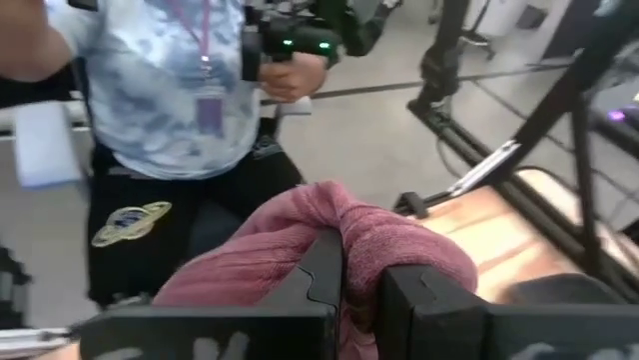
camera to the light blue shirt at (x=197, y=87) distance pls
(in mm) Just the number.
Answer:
717
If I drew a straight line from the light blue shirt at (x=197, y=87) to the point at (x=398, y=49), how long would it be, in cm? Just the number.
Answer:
294.7
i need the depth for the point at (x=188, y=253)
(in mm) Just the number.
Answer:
775
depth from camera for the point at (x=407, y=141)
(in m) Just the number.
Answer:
2.179
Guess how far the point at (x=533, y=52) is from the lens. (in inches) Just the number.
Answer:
154.7
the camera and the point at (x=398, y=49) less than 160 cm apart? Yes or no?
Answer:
No.
